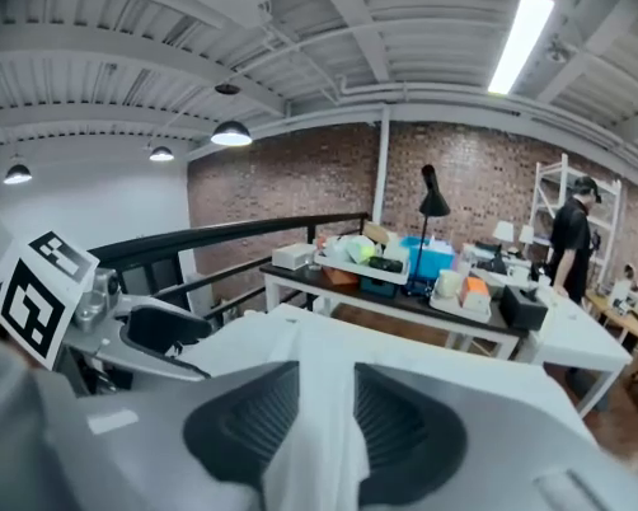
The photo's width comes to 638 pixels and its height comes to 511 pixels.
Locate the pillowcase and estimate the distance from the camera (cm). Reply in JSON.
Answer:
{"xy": [318, 374], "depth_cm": 33.7}

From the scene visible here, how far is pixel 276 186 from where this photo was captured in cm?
359.6

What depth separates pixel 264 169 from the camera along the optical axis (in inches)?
143.99

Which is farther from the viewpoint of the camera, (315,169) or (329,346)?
(315,169)

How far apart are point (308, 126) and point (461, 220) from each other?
2.833 metres

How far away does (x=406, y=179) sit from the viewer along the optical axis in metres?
2.480

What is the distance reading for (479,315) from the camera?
50.9cm

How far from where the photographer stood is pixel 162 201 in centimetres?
452.7

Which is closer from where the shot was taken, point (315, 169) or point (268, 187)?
point (315, 169)

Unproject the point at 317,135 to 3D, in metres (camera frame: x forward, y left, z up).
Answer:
(2.989, 0.041, 2.034)

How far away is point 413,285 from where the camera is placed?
0.706 meters

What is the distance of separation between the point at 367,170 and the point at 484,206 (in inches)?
67.26

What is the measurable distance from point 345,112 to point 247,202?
105.38 inches

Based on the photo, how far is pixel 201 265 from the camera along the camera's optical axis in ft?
18.456

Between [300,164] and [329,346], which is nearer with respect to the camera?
[329,346]

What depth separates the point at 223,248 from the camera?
15.883ft

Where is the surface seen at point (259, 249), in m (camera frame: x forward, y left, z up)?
(4.135, 1.302, 0.136)

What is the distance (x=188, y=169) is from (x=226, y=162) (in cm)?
209.6
